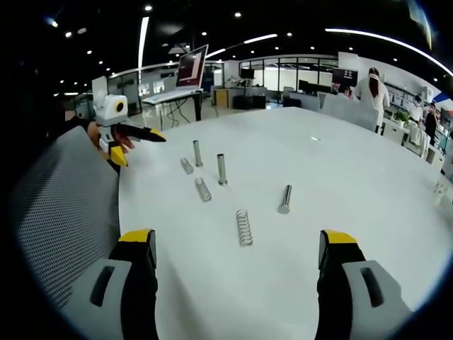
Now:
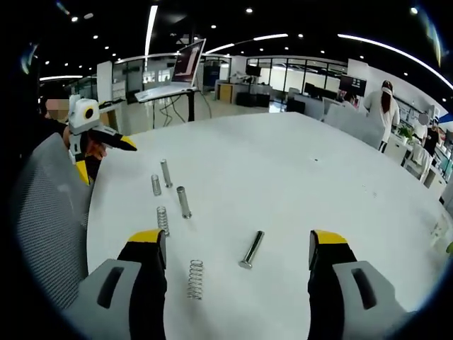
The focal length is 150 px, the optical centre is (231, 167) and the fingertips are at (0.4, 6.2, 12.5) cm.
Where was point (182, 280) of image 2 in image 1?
[226, 234]
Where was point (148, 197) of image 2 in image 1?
[181, 176]
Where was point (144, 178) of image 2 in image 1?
[172, 164]
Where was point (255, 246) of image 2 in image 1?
[287, 194]
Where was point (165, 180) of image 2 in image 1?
[196, 160]
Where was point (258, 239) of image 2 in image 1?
[288, 190]
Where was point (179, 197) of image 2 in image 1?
[218, 163]
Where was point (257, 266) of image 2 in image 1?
[292, 212]
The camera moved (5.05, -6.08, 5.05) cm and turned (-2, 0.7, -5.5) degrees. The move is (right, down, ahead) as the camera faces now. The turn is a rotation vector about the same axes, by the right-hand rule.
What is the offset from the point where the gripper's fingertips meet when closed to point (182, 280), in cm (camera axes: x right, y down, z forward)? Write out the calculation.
In image 1: (226, 234)
Lens distortion: too large to triangulate
Estimated depth ~ 13.5 cm
Right of the camera ~ -6.0 cm
Down from the camera ~ 13.7 cm
From the fingertips = (right, down, depth) - fingertips = (-6.0, 13.7, 13.5) - (0.4, 6.2, 12.5) = (-6.4, 7.5, 1.0) cm
Is that point where the fingertips would close? no
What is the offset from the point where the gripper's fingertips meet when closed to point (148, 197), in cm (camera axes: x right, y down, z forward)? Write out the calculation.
In image 1: (181, 176)
Lens distortion: too large to triangulate
Estimated depth ~ 25.1 cm
Right of the camera ~ -15.8 cm
Down from the camera ~ 5.7 cm
From the fingertips = (right, down, depth) - fingertips = (-15.8, 5.7, 25.1) - (0.4, 6.2, 12.5) = (-16.2, -0.5, 12.6) cm
Is that point where the fingertips would close? no
